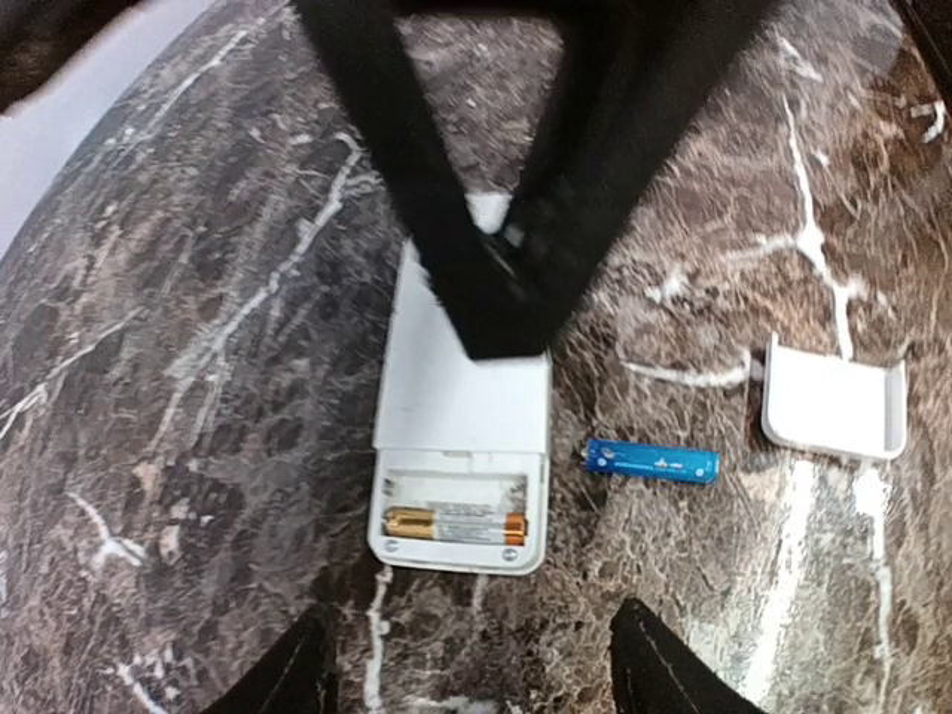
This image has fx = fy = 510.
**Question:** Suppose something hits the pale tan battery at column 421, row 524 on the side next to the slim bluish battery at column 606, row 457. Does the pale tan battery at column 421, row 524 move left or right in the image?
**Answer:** left

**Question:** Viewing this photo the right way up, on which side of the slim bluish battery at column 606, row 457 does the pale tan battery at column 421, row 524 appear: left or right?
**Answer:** left

